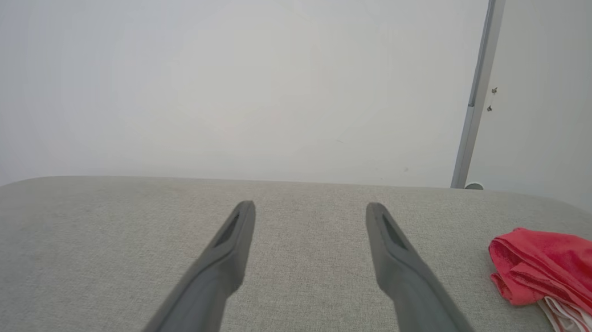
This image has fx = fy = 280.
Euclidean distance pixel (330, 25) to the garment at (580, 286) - 512 mm
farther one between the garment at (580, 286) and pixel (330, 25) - pixel (330, 25)
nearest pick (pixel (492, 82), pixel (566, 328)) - pixel (566, 328)
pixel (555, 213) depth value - 365 mm
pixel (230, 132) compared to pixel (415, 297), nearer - pixel (415, 297)
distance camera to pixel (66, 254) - 333 mm
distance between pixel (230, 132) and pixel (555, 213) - 594 mm
